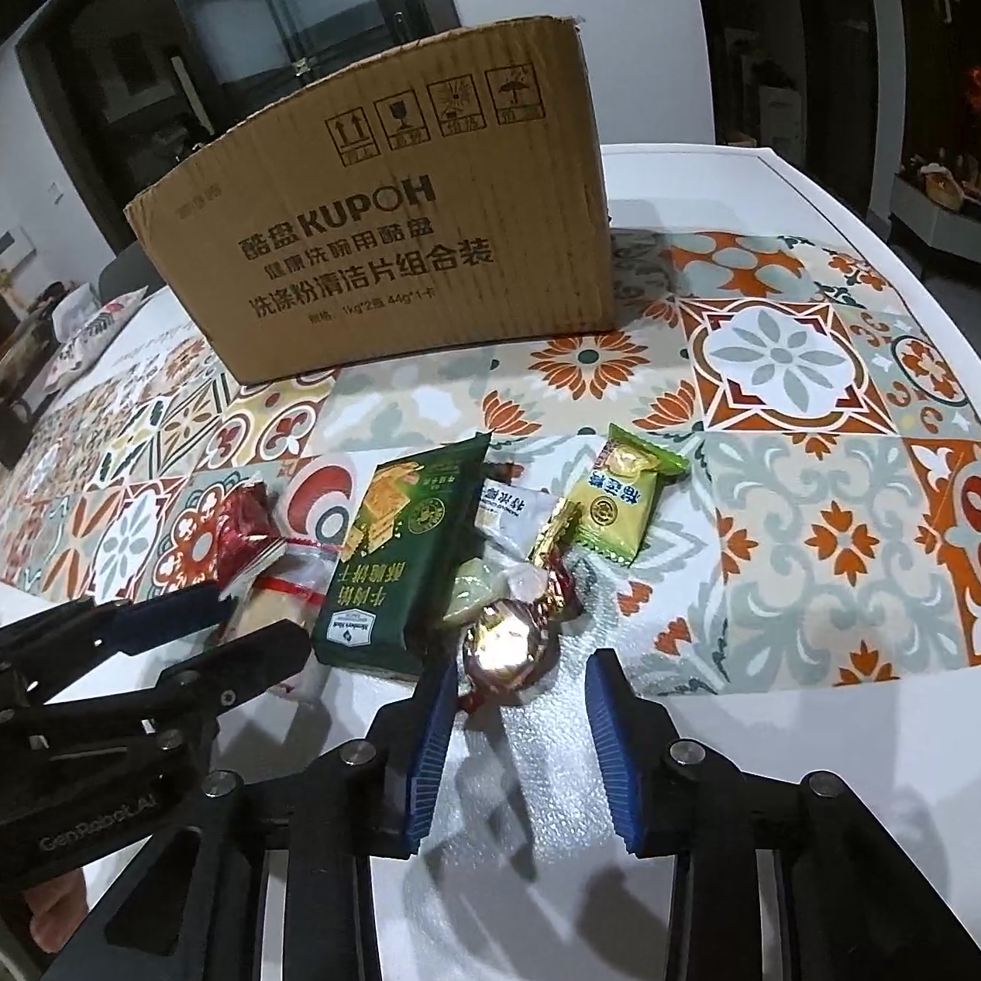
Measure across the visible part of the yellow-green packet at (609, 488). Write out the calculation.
Actual span ~ 2.6 cm
Edges: (583, 474), (653, 513)
Apparent span = sqrt((653 - 583)**2 + (513 - 474)**2) = 80 px
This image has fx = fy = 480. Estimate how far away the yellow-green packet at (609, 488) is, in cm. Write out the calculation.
Distance = focal length * actual span / apparent span = 480 * 2.6 / 80 = 15.6 cm
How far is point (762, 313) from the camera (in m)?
0.204
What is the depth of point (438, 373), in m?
0.224
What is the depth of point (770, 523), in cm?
14.7
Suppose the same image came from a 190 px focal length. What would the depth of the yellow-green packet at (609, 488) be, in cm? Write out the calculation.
Distance = focal length * actual span / apparent span = 190 * 2.6 / 80 = 6.2 cm
